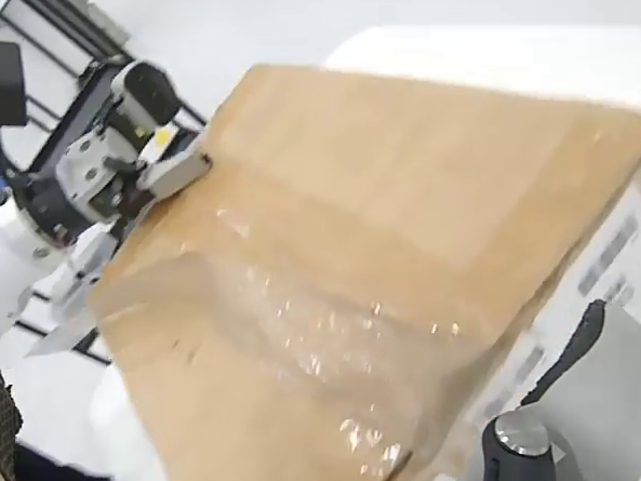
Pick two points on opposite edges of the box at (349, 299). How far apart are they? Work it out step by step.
Real span ≈ 27.6 cm
Endpoints: (149, 435), (631, 109)
Apparent span = √((631 − 149)² + (435 − 109)²) = 582 px
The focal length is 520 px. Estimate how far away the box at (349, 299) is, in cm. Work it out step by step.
Depth = focal length × real span ÷ apparent span = 520 × 27.6 ÷ 582 = 24.7 cm
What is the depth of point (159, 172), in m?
0.399
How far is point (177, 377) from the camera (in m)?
0.303
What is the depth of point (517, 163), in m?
0.208
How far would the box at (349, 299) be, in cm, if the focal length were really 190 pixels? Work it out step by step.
Depth = focal length × real span ÷ apparent span = 190 × 27.6 ÷ 582 = 9.0 cm
